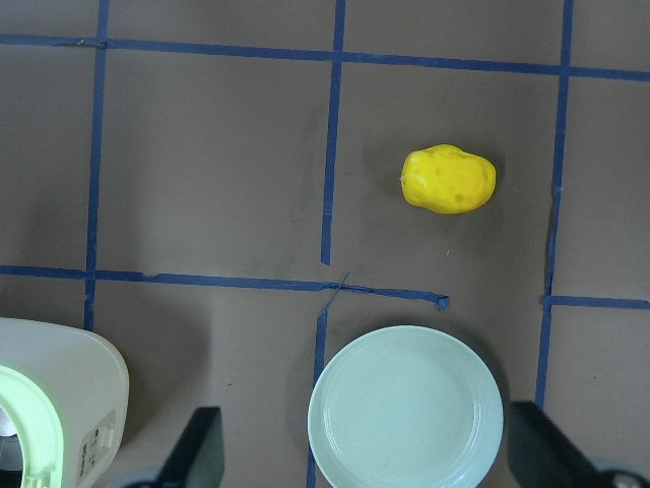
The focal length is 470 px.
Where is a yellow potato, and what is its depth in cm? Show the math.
Position in the image: (445, 180)
Edges: (403, 166), (491, 194)
Apparent size = sqrt((491 - 403)^2 + (194 - 166)^2) = 92 px
Real size: about 8.8 cm
Distance = focal length * real size / apparent size = 470 * 8.8 / 92 = 45.0 cm
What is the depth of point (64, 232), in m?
0.489
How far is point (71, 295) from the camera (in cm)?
49.3
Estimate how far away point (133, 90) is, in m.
0.482
